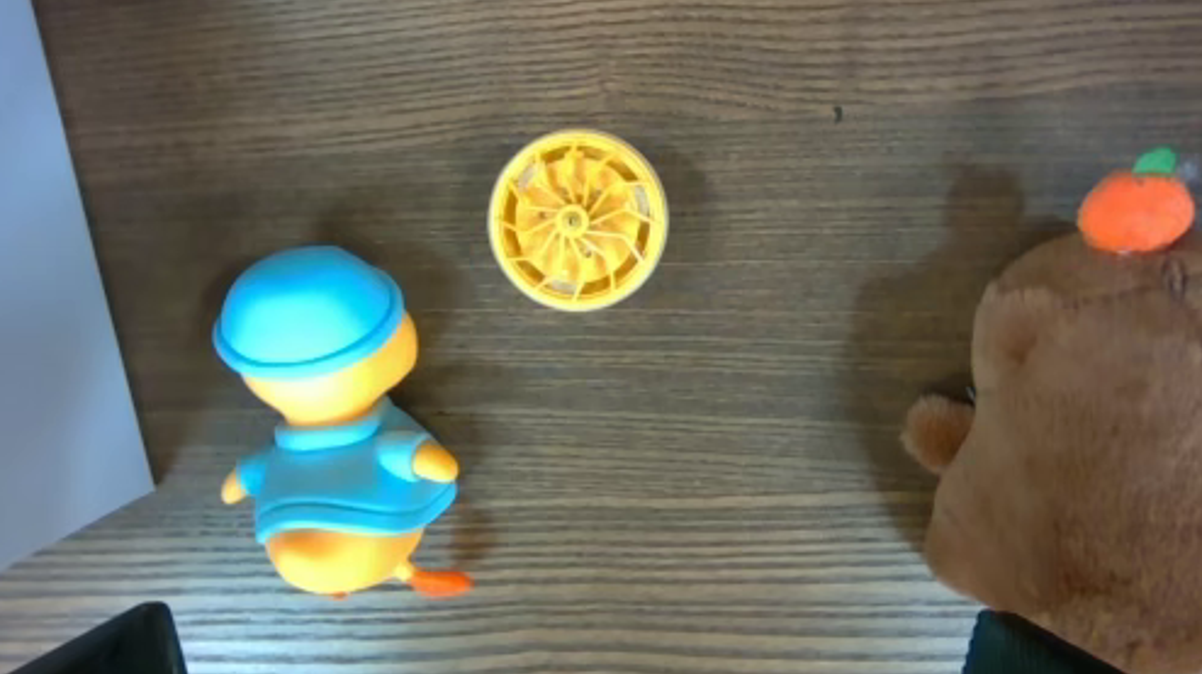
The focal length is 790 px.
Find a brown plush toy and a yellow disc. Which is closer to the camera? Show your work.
Brown plush toy: pixel (1152, 514), depth ~ 17.2 cm
Yellow disc: pixel (577, 203), depth ~ 22.5 cm
Comparison: 17.2 < 22.5
Answer: brown plush toy
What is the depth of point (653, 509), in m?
0.26
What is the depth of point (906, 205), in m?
0.24
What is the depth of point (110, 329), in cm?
27.0
